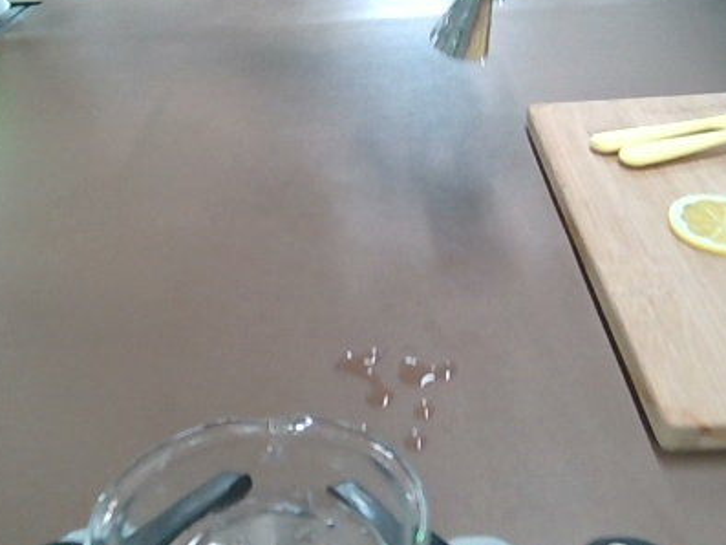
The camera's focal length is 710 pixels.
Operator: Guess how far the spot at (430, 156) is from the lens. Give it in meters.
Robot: Approx. 0.551 meters.
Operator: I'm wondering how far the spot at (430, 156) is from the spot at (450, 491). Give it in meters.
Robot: Approx. 0.299 meters.
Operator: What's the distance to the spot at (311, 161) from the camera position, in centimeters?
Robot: Approx. 56.0 centimeters.
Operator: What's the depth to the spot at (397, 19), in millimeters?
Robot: Approx. 810 millimeters.
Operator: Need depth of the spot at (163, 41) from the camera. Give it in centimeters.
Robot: Approx. 81.5 centimeters.
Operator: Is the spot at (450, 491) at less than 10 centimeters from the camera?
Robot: No.
